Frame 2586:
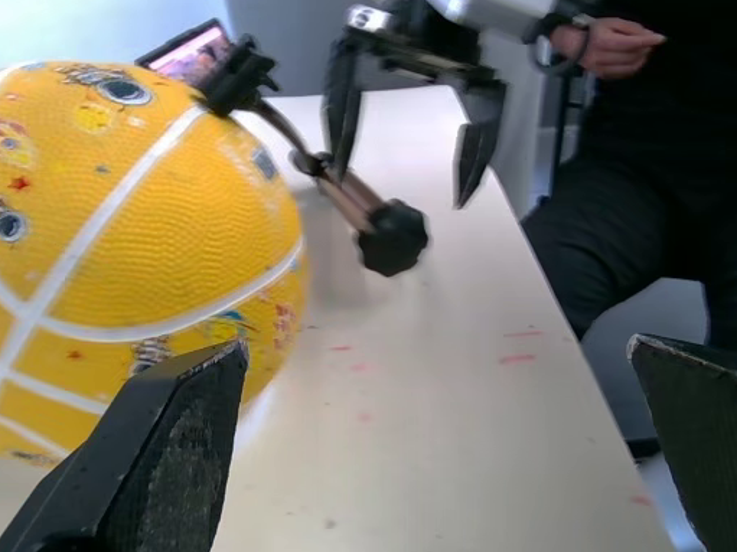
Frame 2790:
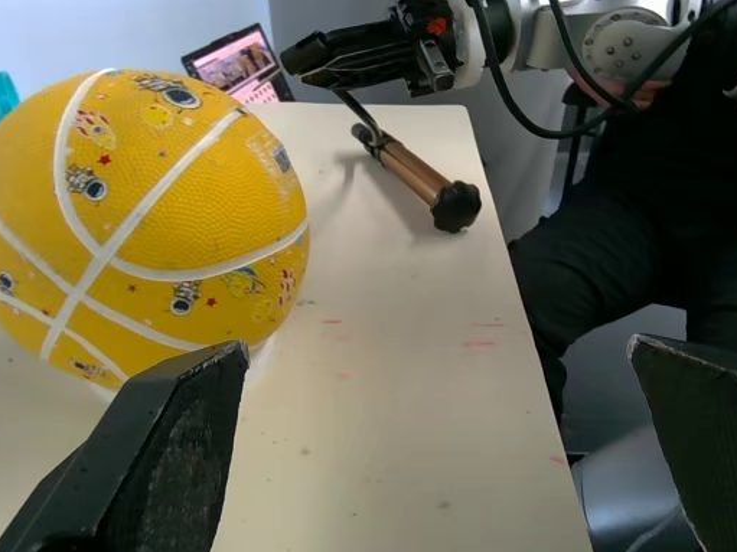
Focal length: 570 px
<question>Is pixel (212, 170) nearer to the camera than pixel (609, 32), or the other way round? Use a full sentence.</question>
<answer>Comparing how far pixel (609, 32) and pixel (212, 170) are from the camera, the nearer is pixel (212, 170).</answer>
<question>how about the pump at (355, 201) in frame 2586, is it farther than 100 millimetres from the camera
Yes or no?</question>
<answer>Yes.</answer>
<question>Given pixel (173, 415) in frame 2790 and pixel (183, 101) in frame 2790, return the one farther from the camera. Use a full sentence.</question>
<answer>Between pixel (173, 415) in frame 2790 and pixel (183, 101) in frame 2790, the one lying at greater depth is pixel (183, 101) in frame 2790.</answer>
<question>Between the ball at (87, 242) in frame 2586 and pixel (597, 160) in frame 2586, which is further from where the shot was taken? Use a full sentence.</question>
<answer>Of the two, pixel (597, 160) in frame 2586 and the ball at (87, 242) in frame 2586, the farther is pixel (597, 160) in frame 2586.</answer>
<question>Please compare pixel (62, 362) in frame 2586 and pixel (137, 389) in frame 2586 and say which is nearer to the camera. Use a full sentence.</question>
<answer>In the depth comparison of pixel (62, 362) in frame 2586 and pixel (137, 389) in frame 2586, the closer one is pixel (137, 389) in frame 2586.</answer>
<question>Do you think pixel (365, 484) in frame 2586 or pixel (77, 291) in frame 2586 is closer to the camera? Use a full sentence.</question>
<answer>For pixel (365, 484) in frame 2586 versus pixel (77, 291) in frame 2586, closer to the camera is pixel (77, 291) in frame 2586.</answer>
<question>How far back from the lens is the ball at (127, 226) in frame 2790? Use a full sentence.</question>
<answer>Along the camera's viewing axis, the ball at (127, 226) in frame 2790 is 218 millimetres out.</answer>
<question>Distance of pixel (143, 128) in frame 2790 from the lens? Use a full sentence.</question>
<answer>The range from the camera to pixel (143, 128) in frame 2790 is 228 millimetres.</answer>
